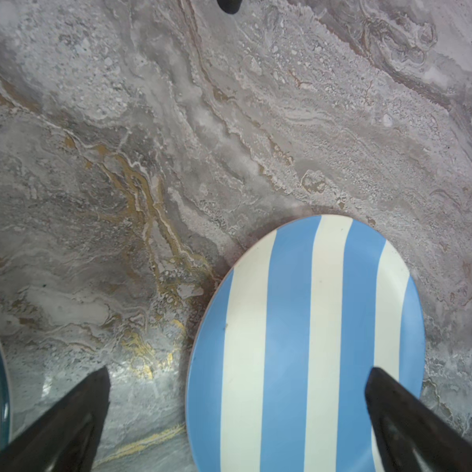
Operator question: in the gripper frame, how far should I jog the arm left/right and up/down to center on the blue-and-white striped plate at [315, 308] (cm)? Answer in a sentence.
The alignment correction needed for the blue-and-white striped plate at [315, 308] in the tool frame is 5.8 cm right and 4.4 cm down.

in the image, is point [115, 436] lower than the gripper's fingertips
Yes.

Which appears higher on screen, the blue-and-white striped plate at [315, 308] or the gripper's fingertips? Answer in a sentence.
In the image, the blue-and-white striped plate at [315, 308] appears higher than the gripper's fingertips.

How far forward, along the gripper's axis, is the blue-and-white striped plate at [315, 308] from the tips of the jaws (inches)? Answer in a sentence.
In the gripper's forward direction, the gap from the tips to the blue-and-white striped plate at [315, 308] measures 3.4 in.

